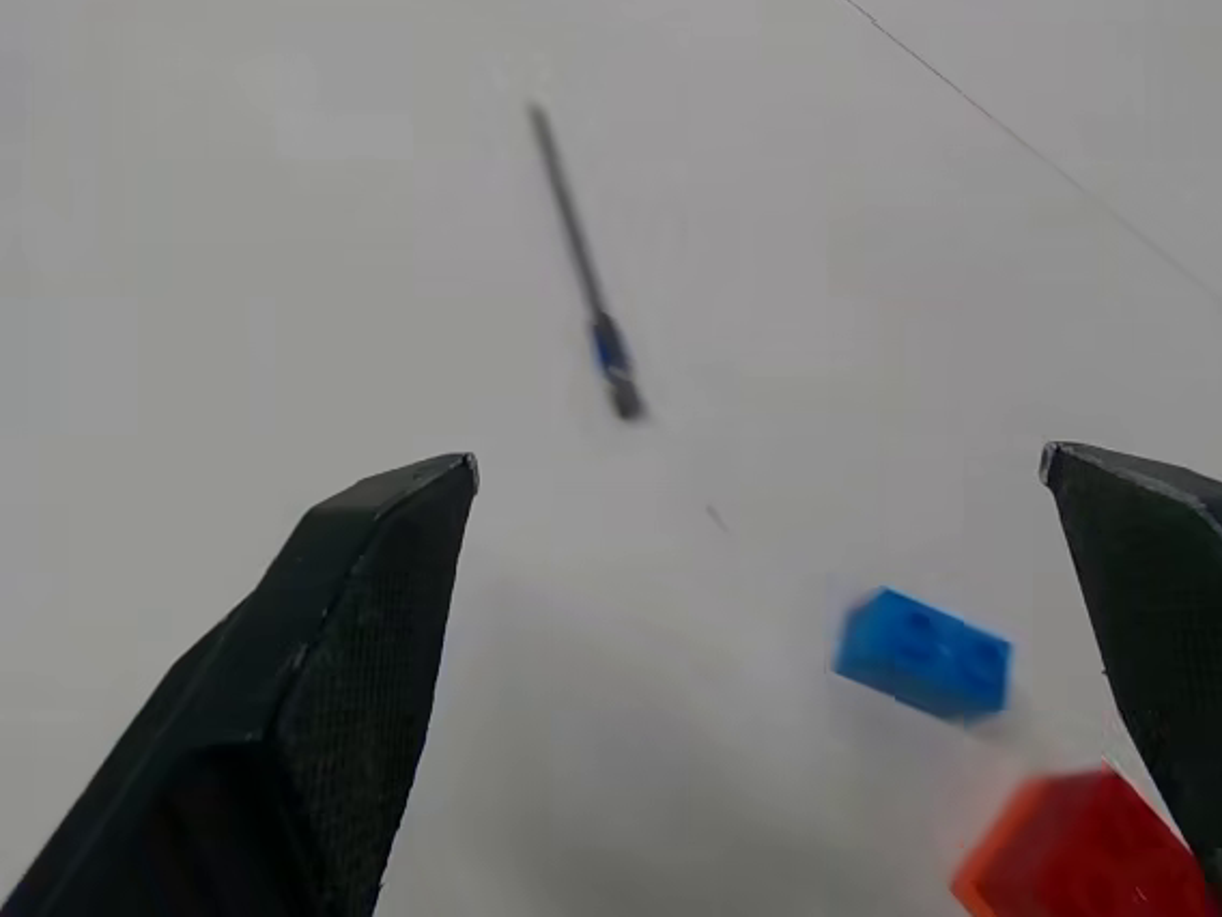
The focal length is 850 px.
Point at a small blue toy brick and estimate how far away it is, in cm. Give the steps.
Pixel: (906, 649)
Opposite edges: (908, 702), (946, 615)
Size in the image = sqrt((946 - 908)^2 + (702 - 615)^2) = 95 px
Actual size ≈ 2.3 cm
Depth = focal length * actual size / size in the image = 850 * 2.3 / 95 = 20.6 cm
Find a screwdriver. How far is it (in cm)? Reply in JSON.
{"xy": [614, 362], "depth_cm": 23.1}
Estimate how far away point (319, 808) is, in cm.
6.2
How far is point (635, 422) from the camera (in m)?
0.223
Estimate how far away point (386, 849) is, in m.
0.076
